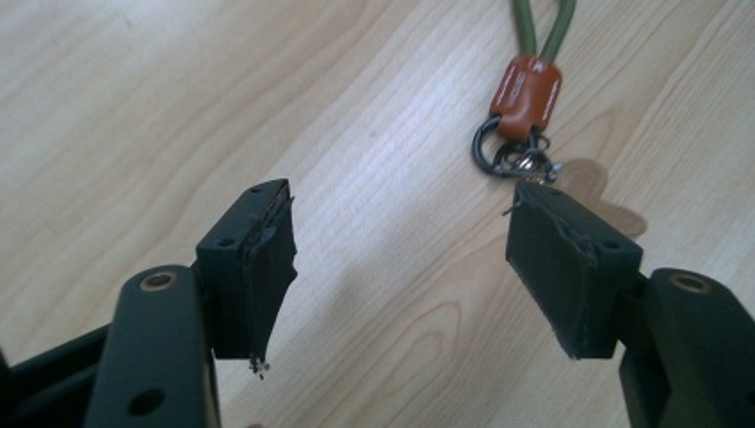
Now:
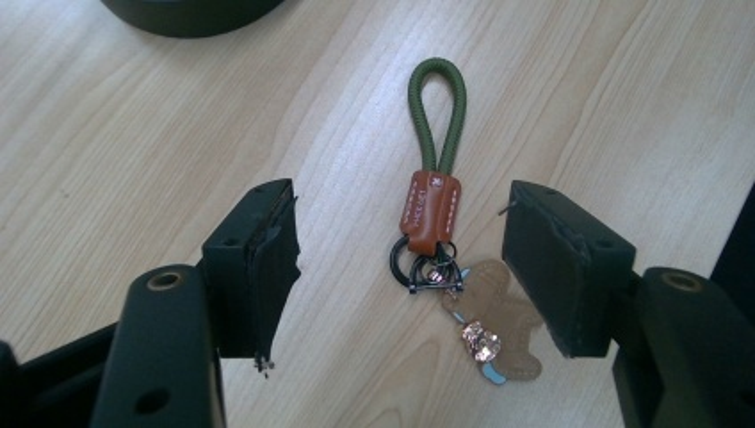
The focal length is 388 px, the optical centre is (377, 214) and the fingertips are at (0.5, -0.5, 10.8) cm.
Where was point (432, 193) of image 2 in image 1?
[531, 78]
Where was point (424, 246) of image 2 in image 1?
[517, 129]
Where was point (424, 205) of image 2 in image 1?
[522, 88]
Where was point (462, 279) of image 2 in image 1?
[553, 172]
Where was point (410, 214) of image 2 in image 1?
[504, 97]
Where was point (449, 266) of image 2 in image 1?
[540, 156]
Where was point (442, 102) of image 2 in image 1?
[547, 6]
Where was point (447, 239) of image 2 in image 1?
[543, 127]
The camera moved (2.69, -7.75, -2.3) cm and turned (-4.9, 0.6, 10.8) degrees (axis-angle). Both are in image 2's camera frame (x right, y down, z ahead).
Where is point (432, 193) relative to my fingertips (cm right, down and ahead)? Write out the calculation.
In image 1: (531, 78)
Lens distortion: small
Corrected for the turn = (531, 78) rotated by (4.9, -0.6, -10.8) degrees = (500, 13)
Disparity in y = 13 - 193 = -180 px
Pixels from centre = 13 - 214 = -201 px
Depth = (focal length × move down - pixels from centre × move ahead) / disparity = (388 × (-7.75) - (-201) × (-2.3)) / (-180) = (-3007 - 462.3) / (-180) = -3469.3 / (-180) = 19.3 cm
Right of the camera = (x - centre x) × depth / focal length = (432 - 377) × 19.3 / 388 = 2.7 cm
Down from the camera = (y - centre y) × depth / focal length = (193 - 214) × 19.3 / 388 = -1.0 cm
From the fingertips = (right, down, depth) - fingertips = (2.7, -1.0, 19.3) - (0.5, -0.5, 10.8) = (2.2, -0.5, 8.5) cm
Between the fingers? no
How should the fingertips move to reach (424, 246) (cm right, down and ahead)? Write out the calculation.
In image 1: (517, 129)
Lens distortion: small
Corrected for the turn = (517, 129) rotated by (4.9, -0.6, -10.8) degrees = (494, 69)
Disparity in y = 69 - 246 = -177 px
Pixels from centre = 69 - 214 = -145 px
Depth = (focal length × move down - pixels from centre × move ahead) / disparity = (388 × (-7.75) - (-145) × (-2.3)) / (-177) = (-3007 - 333.5) / (-177) = -3340.5 / (-177) = 18.9 cm
Right of the camera = (x - centre x) × depth / focal length = (424 - 377) × 18.9 / 388 = 2.3 cm
Down from the camera = (y - centre y) × depth / focal length = (246 - 214) × 18.9 / 388 = 1.6 cm
From the fingertips = (right, down, depth) - fingertips = (2.3, 1.6, 18.9) - (0.5, -0.5, 10.8) = (1.8, 2.1, 8.1) cm
Between the fingers? no
